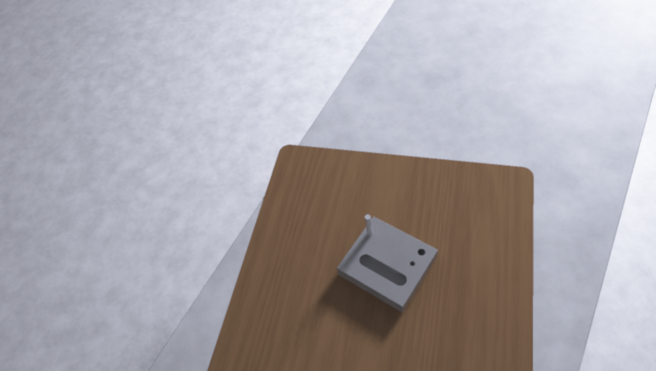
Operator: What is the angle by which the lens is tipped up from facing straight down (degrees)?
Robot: 34 deg
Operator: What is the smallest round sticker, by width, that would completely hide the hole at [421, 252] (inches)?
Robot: 0.4in
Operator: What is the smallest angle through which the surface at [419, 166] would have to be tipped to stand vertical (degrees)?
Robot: 90 deg
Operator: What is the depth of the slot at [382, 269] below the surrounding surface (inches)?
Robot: 0.4in
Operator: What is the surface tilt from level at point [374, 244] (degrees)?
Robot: 0 deg
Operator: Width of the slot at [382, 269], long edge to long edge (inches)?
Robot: 0.7in
